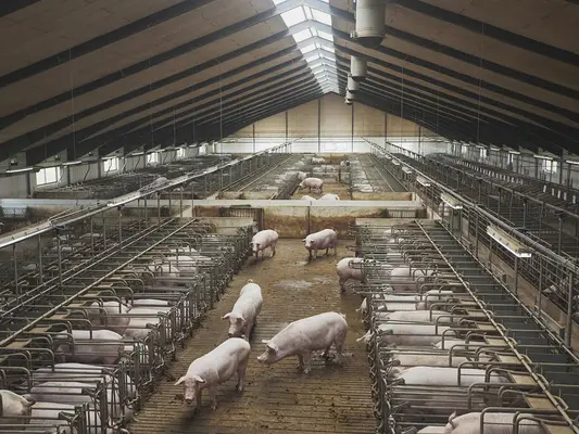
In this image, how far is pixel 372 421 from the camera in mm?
7872

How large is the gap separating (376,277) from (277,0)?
9.80 m

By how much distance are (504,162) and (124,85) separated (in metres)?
27.8

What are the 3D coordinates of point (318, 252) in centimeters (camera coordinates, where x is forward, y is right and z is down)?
(1857, 87, 105)

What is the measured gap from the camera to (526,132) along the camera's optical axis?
26753 millimetres

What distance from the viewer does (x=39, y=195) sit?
23470 mm

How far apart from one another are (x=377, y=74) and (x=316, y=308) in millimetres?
19583

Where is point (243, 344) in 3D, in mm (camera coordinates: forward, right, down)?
(8880, -653, 1824)

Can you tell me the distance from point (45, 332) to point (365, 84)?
31.5 metres

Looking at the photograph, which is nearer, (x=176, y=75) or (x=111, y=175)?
(x=176, y=75)

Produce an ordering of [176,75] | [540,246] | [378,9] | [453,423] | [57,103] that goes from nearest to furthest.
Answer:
[453,423], [540,246], [378,9], [57,103], [176,75]

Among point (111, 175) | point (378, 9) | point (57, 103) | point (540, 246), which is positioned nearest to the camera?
point (540, 246)

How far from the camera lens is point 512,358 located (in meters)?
7.46

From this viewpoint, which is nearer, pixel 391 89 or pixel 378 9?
pixel 378 9

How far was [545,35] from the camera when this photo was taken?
42.8ft

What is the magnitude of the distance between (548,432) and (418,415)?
51.5 inches

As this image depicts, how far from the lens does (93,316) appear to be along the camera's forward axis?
9.52 m

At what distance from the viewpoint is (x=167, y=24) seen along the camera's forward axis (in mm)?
15875

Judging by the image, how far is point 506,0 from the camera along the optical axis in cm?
1198

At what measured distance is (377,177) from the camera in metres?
30.4

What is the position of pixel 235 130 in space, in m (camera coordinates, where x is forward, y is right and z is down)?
(52.14, -4.56, -7.25)

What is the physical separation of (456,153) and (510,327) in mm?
45883

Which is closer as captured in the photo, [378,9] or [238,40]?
[378,9]
